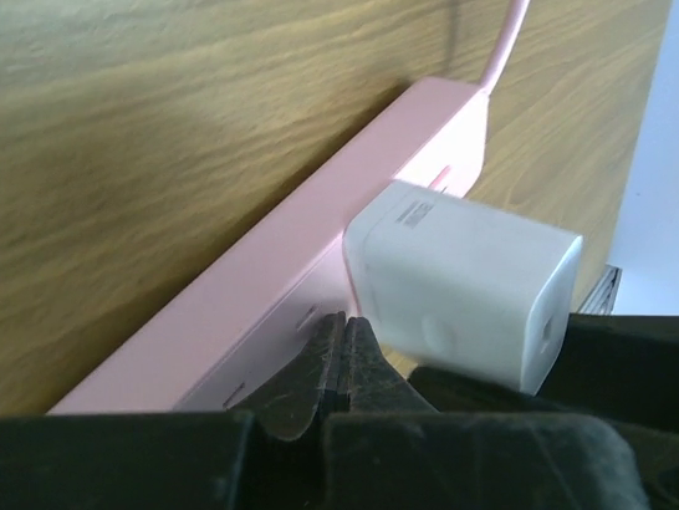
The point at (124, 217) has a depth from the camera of 12.2 cm.
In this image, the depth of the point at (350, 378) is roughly 9.4 cm.
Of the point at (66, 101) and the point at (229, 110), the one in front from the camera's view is the point at (66, 101).
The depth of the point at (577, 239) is 12.0 cm.
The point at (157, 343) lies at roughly 12.1 cm from the camera.
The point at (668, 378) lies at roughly 12.9 cm from the camera.
